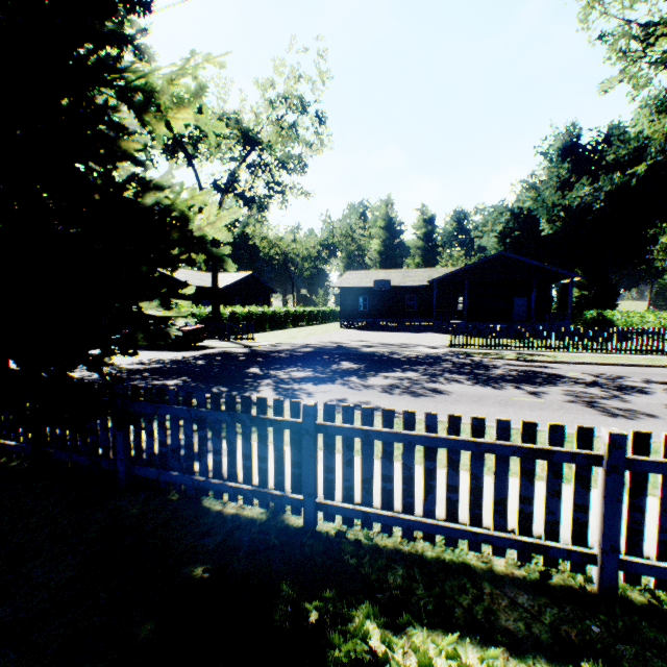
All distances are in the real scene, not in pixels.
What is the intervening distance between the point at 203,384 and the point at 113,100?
6.97 metres

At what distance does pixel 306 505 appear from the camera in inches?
132

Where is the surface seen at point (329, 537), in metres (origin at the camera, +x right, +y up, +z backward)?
(-0.03, -1.95, -3.19)

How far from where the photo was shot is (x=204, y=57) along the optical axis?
417 cm

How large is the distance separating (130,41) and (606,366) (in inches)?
634

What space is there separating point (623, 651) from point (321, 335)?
85.1 ft

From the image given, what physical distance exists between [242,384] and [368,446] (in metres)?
7.38

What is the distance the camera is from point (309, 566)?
2828 millimetres

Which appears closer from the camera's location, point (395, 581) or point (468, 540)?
point (395, 581)

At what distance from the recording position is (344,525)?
338 centimetres

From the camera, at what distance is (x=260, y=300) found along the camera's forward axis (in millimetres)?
47031

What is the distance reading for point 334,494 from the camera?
335 centimetres

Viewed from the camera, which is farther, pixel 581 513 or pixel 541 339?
pixel 541 339

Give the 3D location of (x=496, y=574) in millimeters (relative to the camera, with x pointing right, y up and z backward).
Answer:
(1369, -2025, -2799)

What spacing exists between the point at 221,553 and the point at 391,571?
60.3 inches

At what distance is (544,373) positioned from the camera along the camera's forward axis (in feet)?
37.1

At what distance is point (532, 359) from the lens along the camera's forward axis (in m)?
13.8

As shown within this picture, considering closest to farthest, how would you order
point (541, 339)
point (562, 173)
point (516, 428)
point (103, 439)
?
point (103, 439) → point (516, 428) → point (541, 339) → point (562, 173)

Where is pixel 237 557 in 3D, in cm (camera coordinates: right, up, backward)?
(-87, -202, -301)

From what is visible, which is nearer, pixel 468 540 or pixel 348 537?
pixel 468 540

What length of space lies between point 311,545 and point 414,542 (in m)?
0.97

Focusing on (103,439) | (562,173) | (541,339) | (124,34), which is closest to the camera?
(124,34)

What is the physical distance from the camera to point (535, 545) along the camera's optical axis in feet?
9.09
